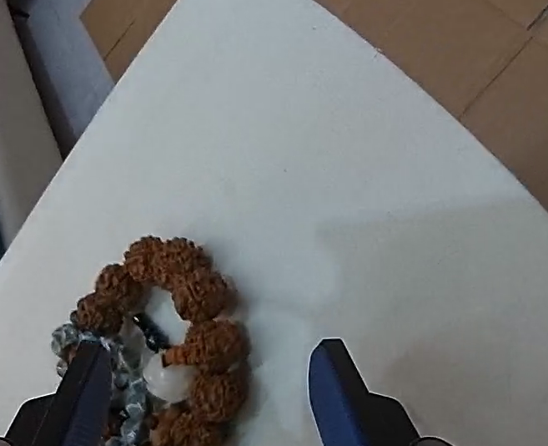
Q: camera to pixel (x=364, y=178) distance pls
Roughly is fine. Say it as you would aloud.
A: Sixteen centimetres
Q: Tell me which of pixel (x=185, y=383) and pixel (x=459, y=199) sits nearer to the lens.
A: Pixel (x=459, y=199)
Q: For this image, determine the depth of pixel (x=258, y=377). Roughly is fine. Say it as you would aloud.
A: Seventeen centimetres
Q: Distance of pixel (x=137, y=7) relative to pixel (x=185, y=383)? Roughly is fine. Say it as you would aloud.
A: One hundred five centimetres
